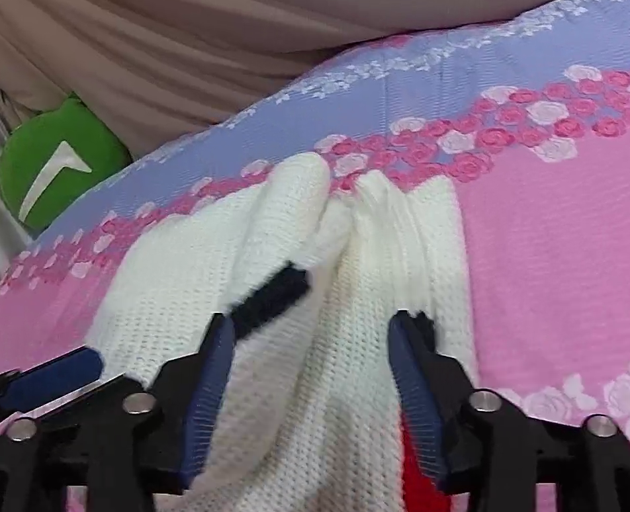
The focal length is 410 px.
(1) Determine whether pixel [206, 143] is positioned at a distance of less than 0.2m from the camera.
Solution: no
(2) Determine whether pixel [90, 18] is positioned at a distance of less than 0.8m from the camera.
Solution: yes
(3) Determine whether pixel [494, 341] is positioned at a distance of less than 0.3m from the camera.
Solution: yes
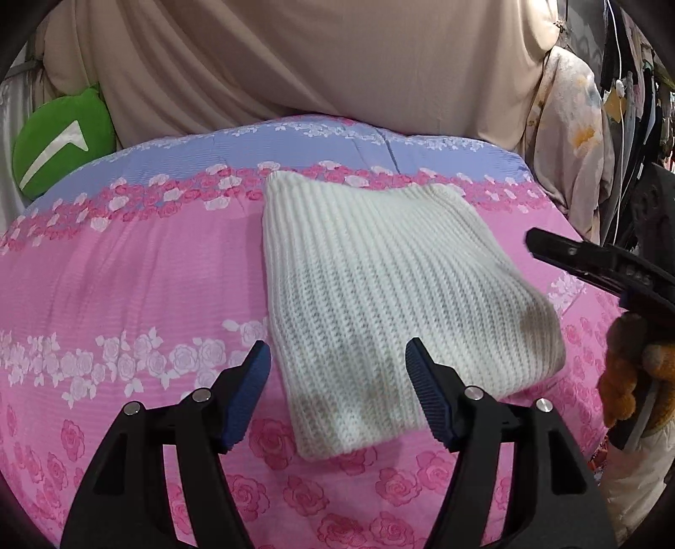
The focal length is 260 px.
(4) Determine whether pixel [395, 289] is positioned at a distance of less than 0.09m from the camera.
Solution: no
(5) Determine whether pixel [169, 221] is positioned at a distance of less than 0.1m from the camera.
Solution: no
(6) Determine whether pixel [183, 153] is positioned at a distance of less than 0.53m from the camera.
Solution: yes
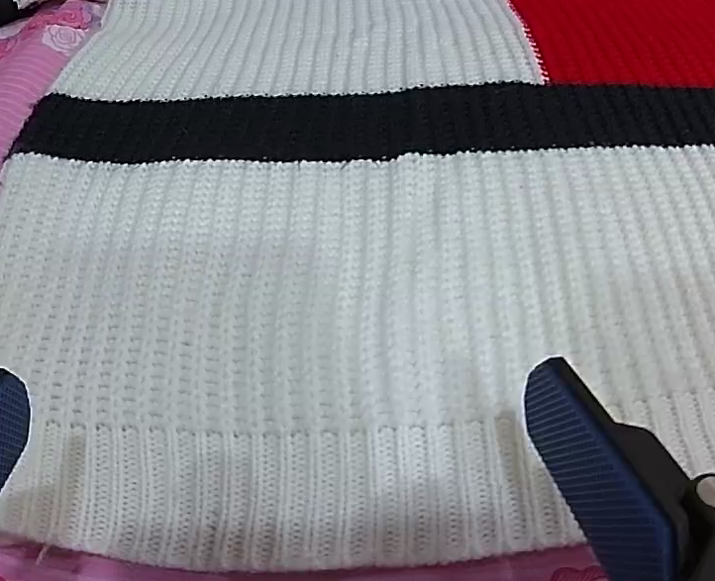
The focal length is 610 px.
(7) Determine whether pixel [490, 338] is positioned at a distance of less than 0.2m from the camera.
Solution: yes
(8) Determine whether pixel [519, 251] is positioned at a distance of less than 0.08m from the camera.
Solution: no
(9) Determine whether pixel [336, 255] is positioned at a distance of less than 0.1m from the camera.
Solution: no
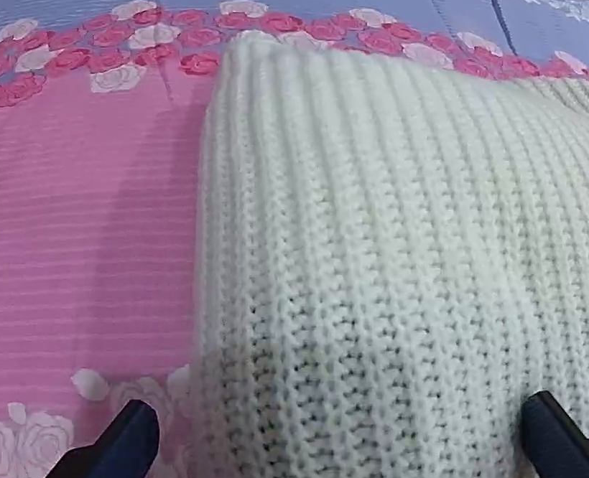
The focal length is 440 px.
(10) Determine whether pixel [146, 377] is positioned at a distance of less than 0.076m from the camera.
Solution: no
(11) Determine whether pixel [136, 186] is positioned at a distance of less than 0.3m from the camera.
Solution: yes
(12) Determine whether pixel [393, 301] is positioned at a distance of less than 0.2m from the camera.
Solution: yes
